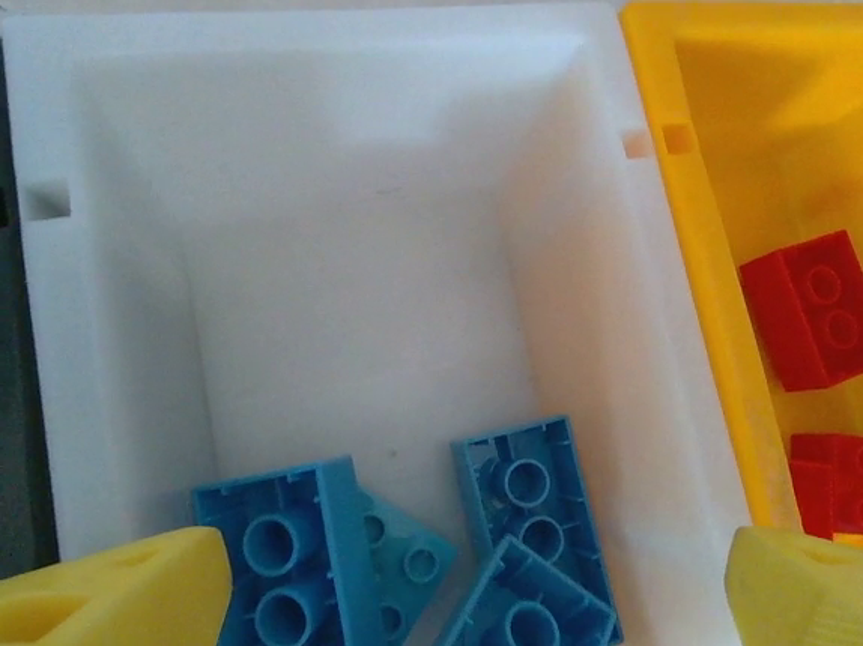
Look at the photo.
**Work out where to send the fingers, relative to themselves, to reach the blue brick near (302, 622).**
Left 3.8 cm / down 4.0 cm / forward 2.0 cm

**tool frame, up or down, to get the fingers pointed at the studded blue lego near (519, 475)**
Down

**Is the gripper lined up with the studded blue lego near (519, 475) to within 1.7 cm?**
No

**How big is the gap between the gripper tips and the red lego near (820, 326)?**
Roughly 16.2 cm

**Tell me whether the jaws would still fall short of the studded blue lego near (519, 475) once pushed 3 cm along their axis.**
Yes

